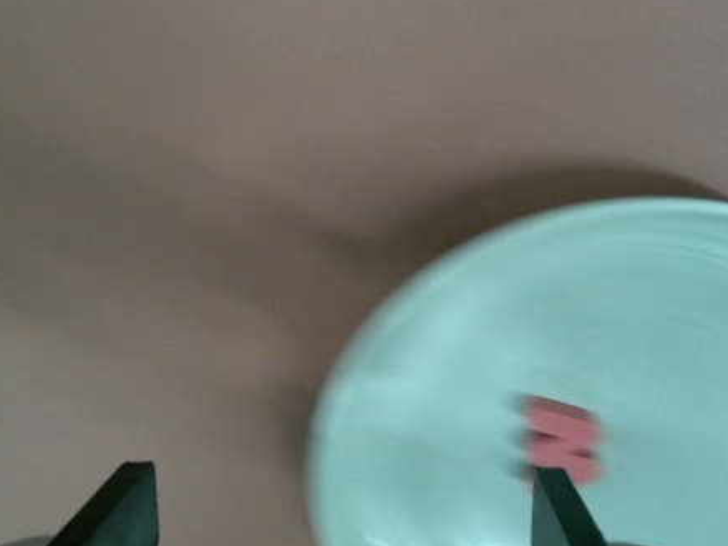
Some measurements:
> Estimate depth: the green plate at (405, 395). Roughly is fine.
Close to 213 mm.
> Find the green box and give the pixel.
I don't see the green box anywhere in the frame.
